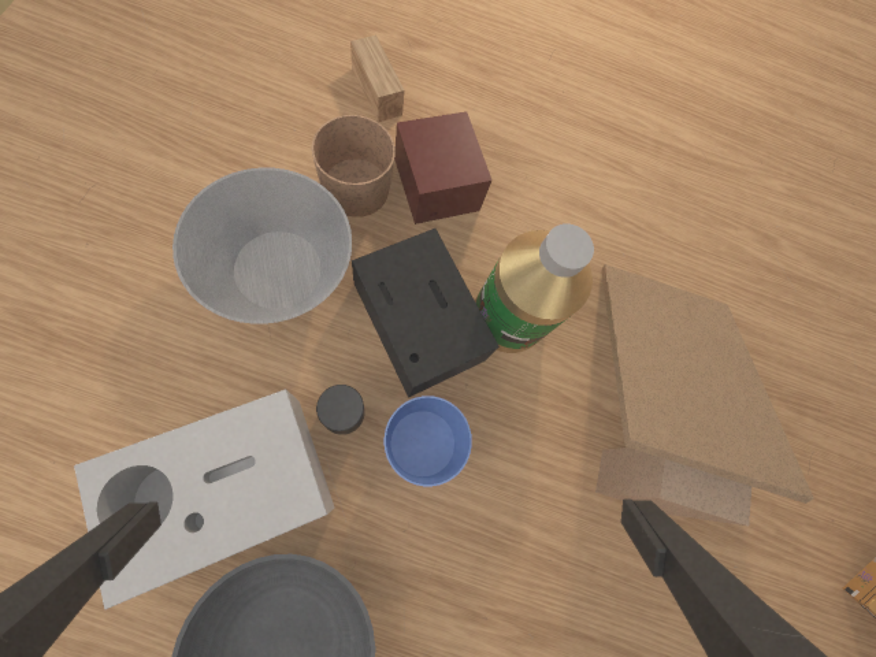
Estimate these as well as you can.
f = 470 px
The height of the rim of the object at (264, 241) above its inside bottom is 5.0 cm.
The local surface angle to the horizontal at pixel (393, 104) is 90 deg.
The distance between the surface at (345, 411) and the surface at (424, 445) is 7.1 cm.
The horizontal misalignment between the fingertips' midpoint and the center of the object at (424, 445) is 4.4 cm.
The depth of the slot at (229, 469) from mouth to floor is 1.2 cm.
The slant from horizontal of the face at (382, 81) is 0 deg.
